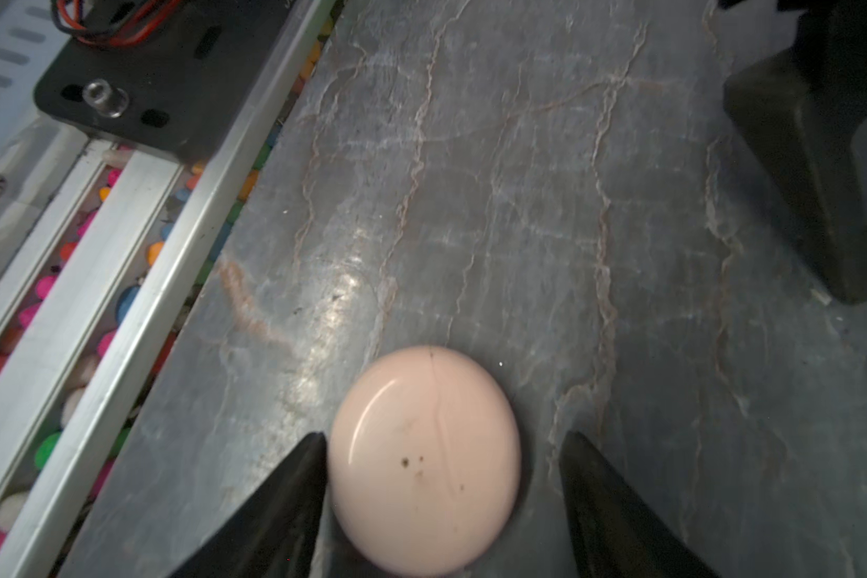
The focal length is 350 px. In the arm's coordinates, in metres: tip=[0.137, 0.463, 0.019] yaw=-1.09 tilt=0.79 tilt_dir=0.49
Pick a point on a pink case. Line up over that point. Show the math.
Pink case: at (426, 460)
Where the gripper would land: (441, 456)
Offset right in the image: about -0.004 m
Offset up in the image: about 0.001 m
Image right, in the arm's axes = (cos(yaw), sin(yaw)) = (cos(-1.09), sin(-1.09)) = (0.462, -0.887)
Image up, in the arm's axes = (-sin(yaw), cos(yaw)) = (0.887, 0.462)
Move = offset right * image right + offset up * image up = -0.004 * (0.462, -0.887) + 0.001 * (0.887, 0.462) = (-0.001, 0.004) m
Target = tip + move = (0.137, 0.463) + (-0.001, 0.004) = (0.136, 0.467) m
Distance to move = sqrt((-0.001)^2 + 0.004^2) = 0.004 m
Already lined up (within 0.02 m)? 0.004 < 0.02, so yes
